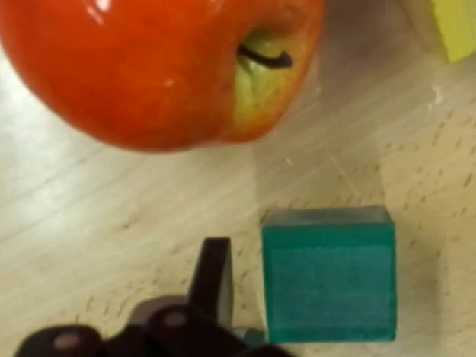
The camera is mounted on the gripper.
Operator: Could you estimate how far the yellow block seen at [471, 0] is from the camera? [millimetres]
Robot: 138 millimetres
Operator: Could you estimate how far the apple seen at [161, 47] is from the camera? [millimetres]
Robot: 114 millimetres
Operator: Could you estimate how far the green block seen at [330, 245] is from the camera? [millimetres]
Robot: 164 millimetres
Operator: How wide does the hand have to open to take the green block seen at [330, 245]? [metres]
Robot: 0.039 metres
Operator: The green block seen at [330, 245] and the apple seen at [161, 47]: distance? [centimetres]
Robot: 7.4 centimetres
